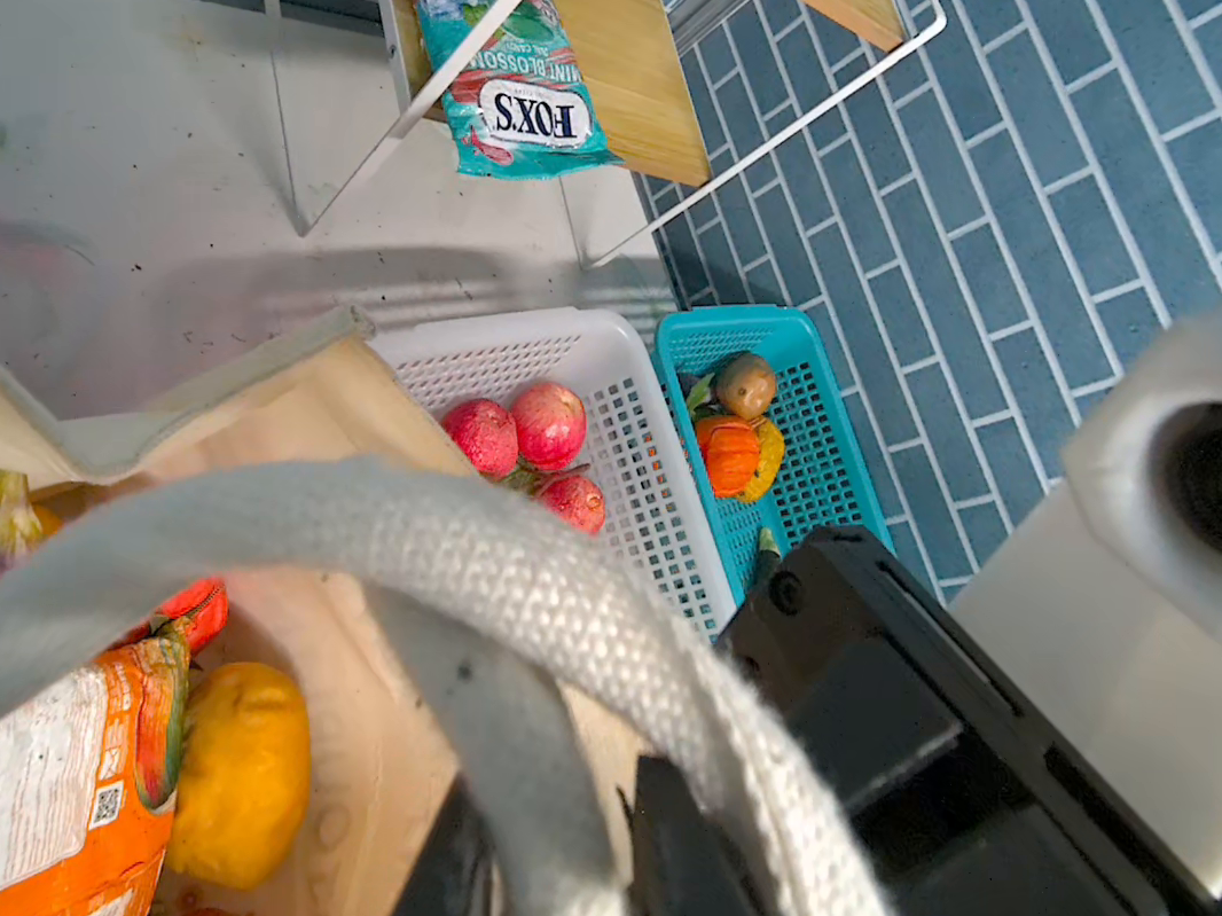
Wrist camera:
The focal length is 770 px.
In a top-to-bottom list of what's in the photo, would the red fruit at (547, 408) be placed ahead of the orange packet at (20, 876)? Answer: yes
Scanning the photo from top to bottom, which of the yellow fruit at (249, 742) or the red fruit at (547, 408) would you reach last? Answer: the yellow fruit
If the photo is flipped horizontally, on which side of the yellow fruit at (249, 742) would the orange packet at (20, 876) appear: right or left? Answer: right
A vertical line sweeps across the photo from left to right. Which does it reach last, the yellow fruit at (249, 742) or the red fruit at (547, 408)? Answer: the red fruit
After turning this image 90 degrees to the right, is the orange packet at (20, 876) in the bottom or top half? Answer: top
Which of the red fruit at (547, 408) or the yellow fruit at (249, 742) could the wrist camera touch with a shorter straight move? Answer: the yellow fruit
